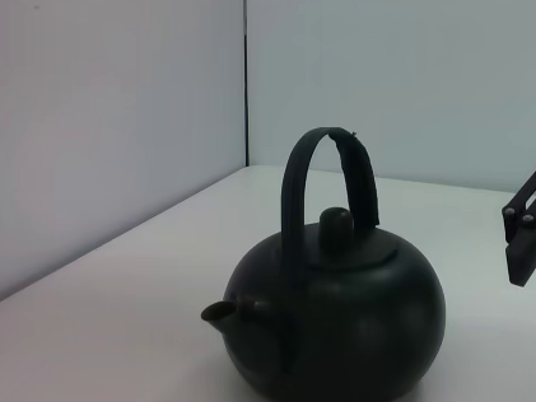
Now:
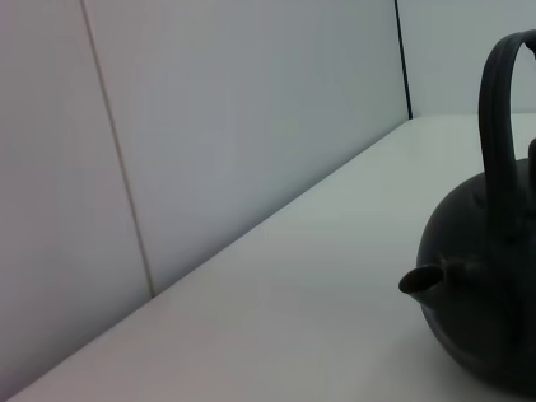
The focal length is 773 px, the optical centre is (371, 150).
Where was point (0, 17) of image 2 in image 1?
out of view
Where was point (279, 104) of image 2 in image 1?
[125, 144]
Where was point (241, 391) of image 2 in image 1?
[60, 395]
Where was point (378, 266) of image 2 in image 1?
[196, 297]
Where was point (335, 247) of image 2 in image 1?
[161, 278]
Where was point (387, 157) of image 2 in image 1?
[221, 198]
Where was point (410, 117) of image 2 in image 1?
[247, 165]
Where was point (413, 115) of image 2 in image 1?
[249, 163]
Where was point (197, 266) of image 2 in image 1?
[29, 285]
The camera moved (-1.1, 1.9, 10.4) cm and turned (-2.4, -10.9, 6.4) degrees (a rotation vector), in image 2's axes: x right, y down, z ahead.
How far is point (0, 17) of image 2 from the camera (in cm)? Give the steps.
Match in image 1: out of view, so can't triangulate
Depth ≈ 42.0 cm
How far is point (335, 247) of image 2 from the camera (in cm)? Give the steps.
Match in image 1: (161, 278)
Lens distortion: small
Without the rotation = (161, 278) rotated by (2.4, 10.9, -6.4) degrees = (326, 255)
Parallax in x = 326 − 335 = -9 px, too small to triangulate
Depth ≈ 54.6 cm
